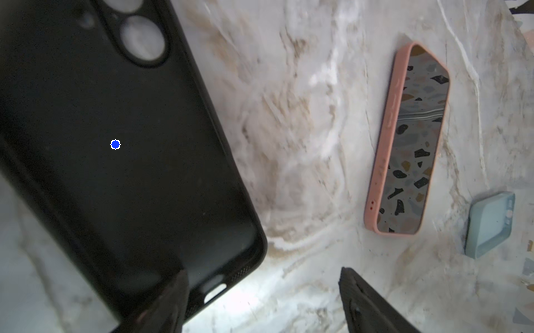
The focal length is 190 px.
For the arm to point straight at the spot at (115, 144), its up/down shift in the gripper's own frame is 6 cm up.
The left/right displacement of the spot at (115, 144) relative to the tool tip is 6 cm left.
